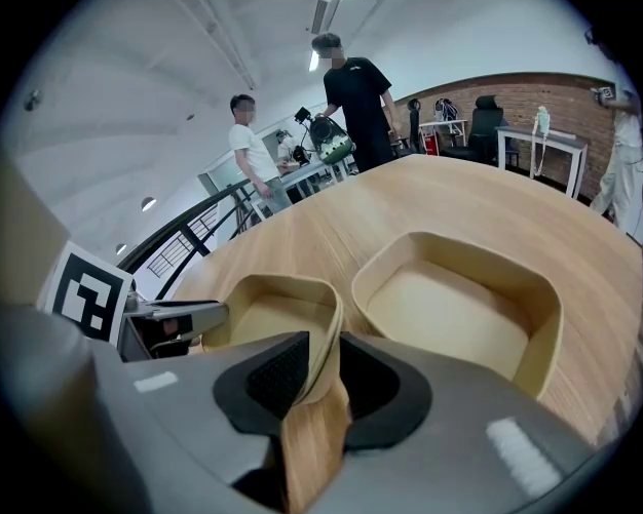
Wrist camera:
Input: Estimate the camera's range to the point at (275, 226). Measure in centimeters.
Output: 49.1 centimeters
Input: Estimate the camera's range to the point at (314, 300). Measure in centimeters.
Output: 15.3 centimeters
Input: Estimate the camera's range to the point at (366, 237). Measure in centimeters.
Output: 25.2 centimeters
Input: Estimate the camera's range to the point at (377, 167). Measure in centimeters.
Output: 54.3 centimeters
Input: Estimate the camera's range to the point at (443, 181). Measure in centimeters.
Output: 28.5 centimeters
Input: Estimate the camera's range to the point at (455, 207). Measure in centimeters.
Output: 20.8 centimeters
